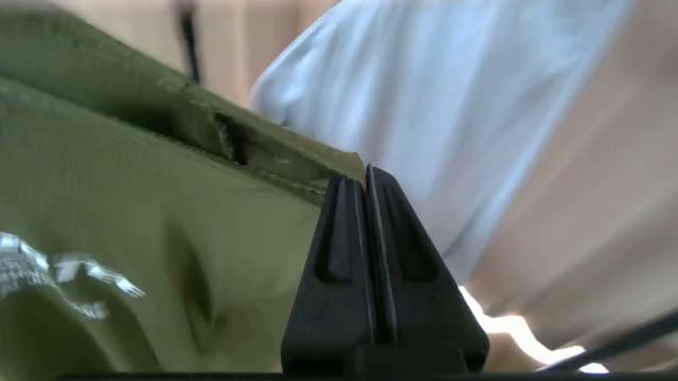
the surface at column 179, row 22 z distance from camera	61.4 cm.
